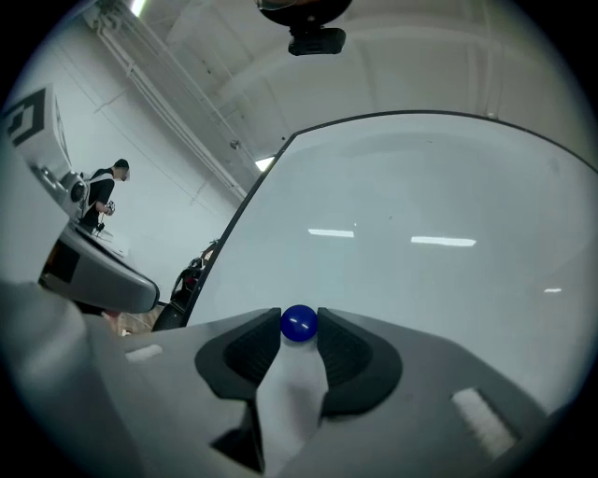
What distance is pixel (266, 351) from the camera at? 0.081 metres.
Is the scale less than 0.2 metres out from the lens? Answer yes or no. Not found.
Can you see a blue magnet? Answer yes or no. Yes.
